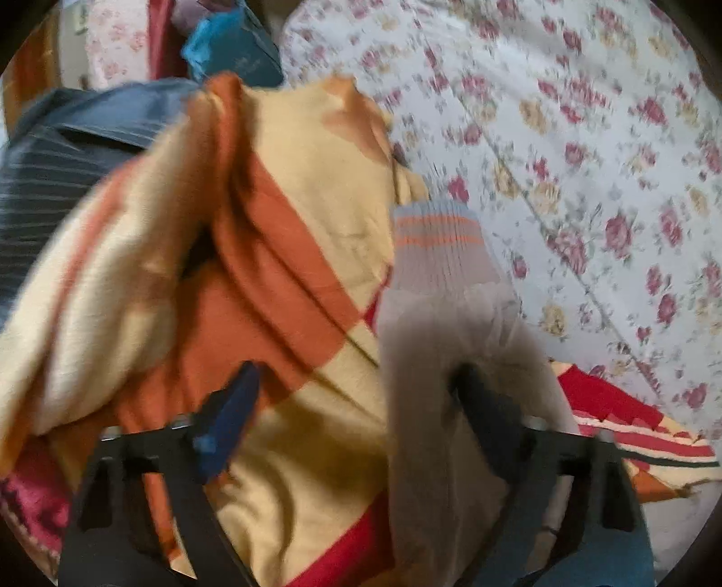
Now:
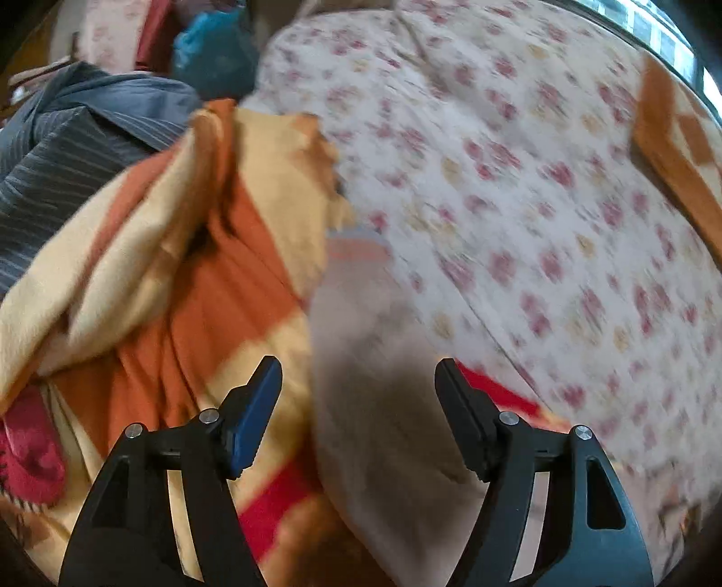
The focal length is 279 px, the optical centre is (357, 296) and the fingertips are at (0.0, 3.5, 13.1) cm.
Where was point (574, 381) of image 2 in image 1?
[698, 379]
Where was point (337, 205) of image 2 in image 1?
[399, 175]
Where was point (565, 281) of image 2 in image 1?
[687, 249]
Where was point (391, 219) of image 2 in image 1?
[472, 185]
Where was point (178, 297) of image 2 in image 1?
[186, 327]
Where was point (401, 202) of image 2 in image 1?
[481, 162]
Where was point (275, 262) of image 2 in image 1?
[318, 263]
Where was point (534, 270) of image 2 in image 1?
[656, 236]
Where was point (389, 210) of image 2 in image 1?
[468, 174]
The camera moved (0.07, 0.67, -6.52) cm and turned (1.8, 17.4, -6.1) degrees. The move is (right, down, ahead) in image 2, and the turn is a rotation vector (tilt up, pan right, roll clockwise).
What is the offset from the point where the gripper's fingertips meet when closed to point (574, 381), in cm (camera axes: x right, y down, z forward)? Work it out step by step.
Same point in image 1: (698, 379)
Lens distortion: too large to triangulate
Depth by eye ≈ 21.3 cm
Right of the camera ≈ 22.4 cm
Down from the camera ≈ 8.8 cm
From the fingertips = (right, down, depth) − fingertips = (22.4, 8.8, 21.3) − (0.0, 3.5, 13.1) = (22.4, 5.3, 8.2) cm
Would closing now pinch that exact spot? no
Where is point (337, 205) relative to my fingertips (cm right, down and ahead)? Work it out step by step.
Same point in image 1: (399, 175)
Lens distortion: too large to triangulate
Depth by eye ≈ 23.7 cm
Right of the camera ≈ -1.8 cm
Down from the camera ≈ -8.0 cm
From the fingertips = (right, down, depth) − fingertips = (-1.8, -8.0, 23.7) − (0.0, 3.5, 13.1) = (-1.8, -11.5, 10.6) cm
Would closing now pinch that exact spot? no
